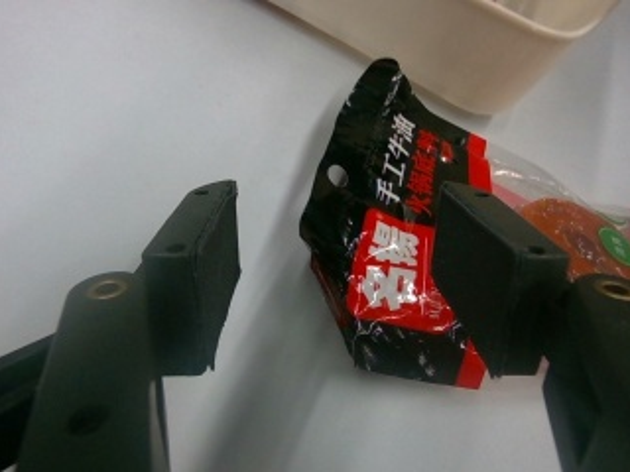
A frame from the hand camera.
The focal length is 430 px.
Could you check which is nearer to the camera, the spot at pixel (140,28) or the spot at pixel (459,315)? spot at pixel (459,315)
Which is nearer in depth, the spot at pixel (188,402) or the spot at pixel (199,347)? spot at pixel (199,347)
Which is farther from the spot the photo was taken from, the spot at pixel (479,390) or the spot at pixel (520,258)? spot at pixel (479,390)
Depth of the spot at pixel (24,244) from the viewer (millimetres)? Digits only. 122
